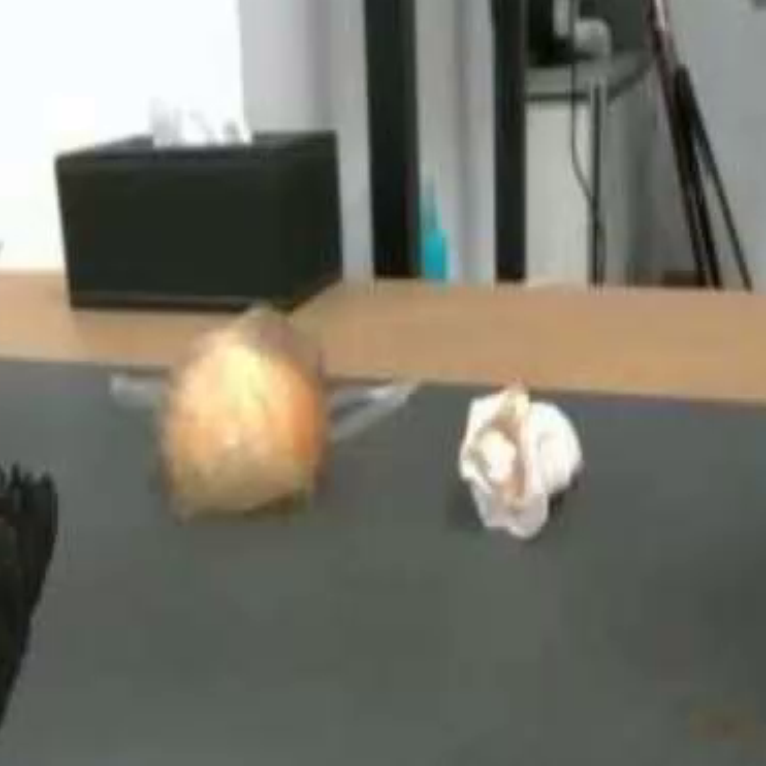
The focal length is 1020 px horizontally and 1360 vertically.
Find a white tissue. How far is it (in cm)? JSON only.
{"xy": [519, 444], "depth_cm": 42.4}
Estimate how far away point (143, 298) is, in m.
0.82
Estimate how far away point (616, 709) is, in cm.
33.1
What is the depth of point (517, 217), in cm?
157.4
